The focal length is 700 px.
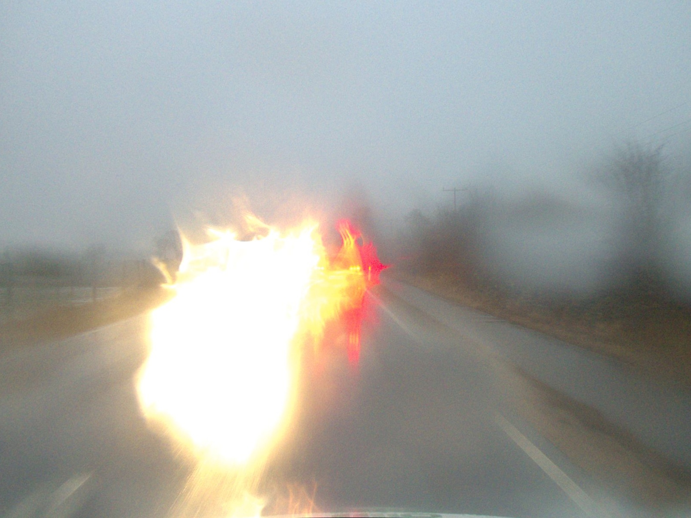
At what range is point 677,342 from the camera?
12538 millimetres

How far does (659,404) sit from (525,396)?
5.04ft

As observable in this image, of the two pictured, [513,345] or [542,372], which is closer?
[542,372]

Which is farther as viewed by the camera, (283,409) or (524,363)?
(524,363)

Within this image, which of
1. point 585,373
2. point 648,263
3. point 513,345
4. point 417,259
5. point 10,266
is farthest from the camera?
point 417,259

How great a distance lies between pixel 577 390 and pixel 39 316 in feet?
60.0

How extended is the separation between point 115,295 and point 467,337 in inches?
793

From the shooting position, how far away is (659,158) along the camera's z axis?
24753 mm

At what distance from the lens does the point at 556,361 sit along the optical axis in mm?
11688

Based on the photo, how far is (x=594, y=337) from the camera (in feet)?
47.9

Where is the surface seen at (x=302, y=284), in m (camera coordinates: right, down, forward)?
(-1.31, 0.74, 21.09)

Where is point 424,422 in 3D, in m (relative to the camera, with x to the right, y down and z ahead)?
(0.74, 1.45, 6.50)

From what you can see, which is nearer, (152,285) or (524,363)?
(524,363)

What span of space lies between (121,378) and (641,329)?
10.6 m

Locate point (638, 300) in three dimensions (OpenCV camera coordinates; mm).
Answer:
(6475, 874, 15386)

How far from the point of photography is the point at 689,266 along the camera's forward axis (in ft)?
48.6

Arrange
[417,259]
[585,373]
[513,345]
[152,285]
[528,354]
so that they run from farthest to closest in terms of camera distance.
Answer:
[417,259] > [152,285] > [513,345] > [528,354] > [585,373]

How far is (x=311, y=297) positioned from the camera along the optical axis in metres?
21.1

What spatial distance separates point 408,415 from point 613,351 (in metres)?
7.04

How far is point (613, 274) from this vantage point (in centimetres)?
1693

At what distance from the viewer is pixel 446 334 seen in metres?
14.7

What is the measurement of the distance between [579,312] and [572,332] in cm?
313

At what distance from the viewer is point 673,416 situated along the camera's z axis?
296 inches
